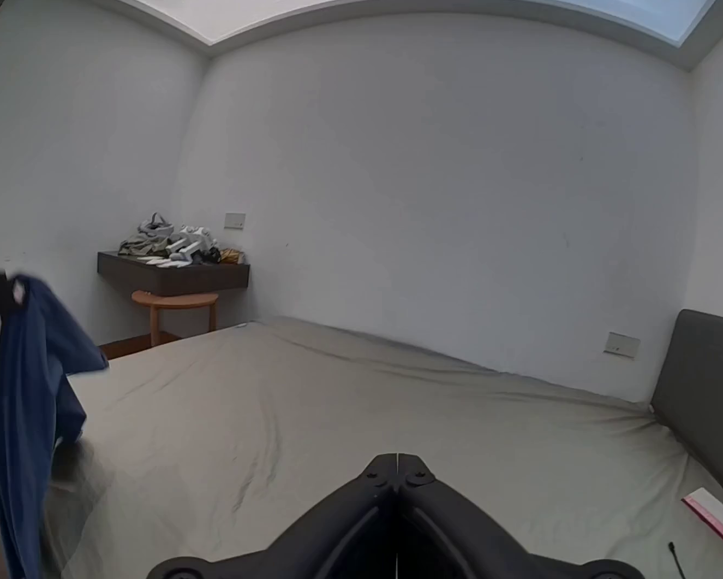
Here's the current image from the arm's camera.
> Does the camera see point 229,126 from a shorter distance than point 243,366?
nope
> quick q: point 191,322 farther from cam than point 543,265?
yep
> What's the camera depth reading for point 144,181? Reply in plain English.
Judging by eye, point 144,181 is 1.8 metres from the camera.
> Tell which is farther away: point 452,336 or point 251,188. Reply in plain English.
As for point 452,336 and point 251,188, the farther away is point 251,188.
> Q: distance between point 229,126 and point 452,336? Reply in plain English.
Straight-line distance, point 229,126 to point 452,336: 1.9 metres.
